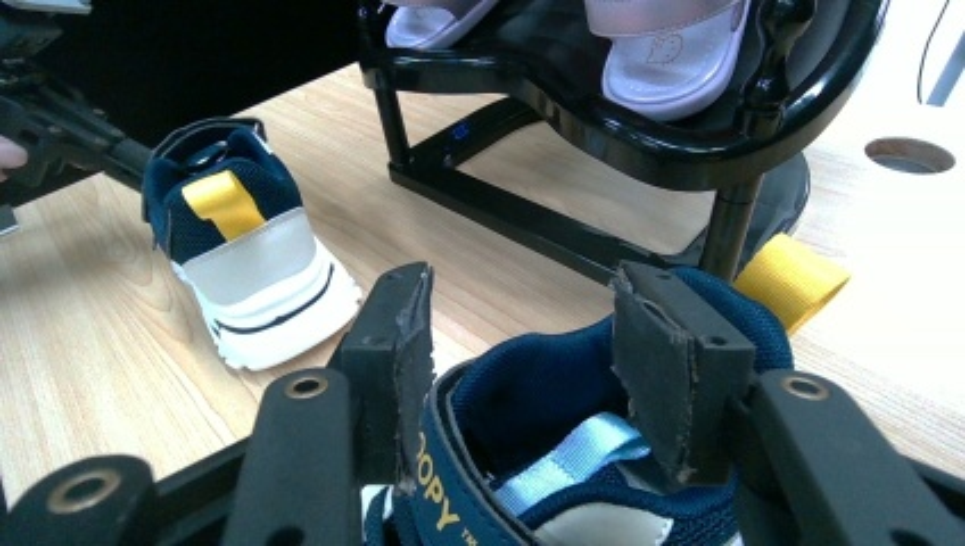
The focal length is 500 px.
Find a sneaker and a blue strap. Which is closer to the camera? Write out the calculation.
Sneaker: pixel (276, 290), depth ≈ 25.5 cm
Blue strap: pixel (604, 442), depth ≈ 15.7 cm
Compare the depths: 15.7 < 25.5
Closer to the camera: blue strap
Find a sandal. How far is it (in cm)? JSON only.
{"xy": [667, 71], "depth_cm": 20.4}
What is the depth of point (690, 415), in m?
0.075
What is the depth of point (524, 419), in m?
0.167
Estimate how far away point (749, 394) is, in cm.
7.3
